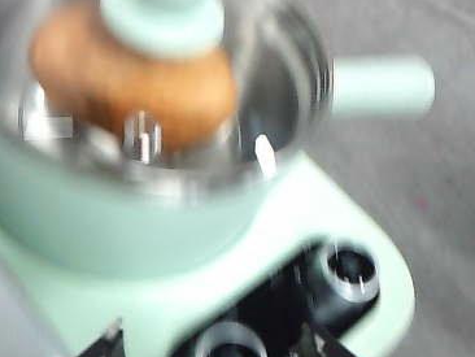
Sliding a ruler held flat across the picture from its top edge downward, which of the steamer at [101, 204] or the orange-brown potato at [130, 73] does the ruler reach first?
The orange-brown potato.
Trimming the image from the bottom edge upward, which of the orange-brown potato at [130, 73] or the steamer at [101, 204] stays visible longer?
The orange-brown potato.
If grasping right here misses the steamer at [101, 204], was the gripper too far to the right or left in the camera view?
Right.
